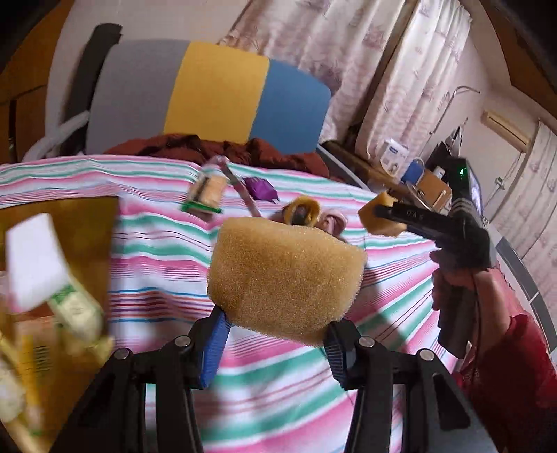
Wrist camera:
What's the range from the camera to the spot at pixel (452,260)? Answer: Approx. 17.4 centimeters
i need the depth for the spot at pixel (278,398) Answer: Approx. 14.0 centimeters
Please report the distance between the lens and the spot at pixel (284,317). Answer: Approx. 9.7 centimeters
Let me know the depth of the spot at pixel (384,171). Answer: Approx. 108.6 centimeters
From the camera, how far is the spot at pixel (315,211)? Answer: Approx. 29.4 centimeters
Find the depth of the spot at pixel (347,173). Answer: Approx. 86.0 centimeters
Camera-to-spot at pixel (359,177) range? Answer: Approx. 104.0 centimeters
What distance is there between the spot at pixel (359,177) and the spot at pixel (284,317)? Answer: Approx. 111.5 centimeters
